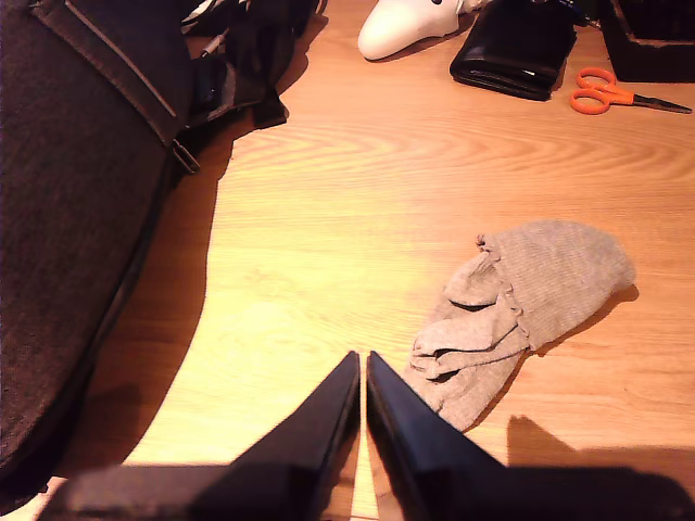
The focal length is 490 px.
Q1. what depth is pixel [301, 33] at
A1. The depth is 0.512 m.

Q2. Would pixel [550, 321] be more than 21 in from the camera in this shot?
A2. no

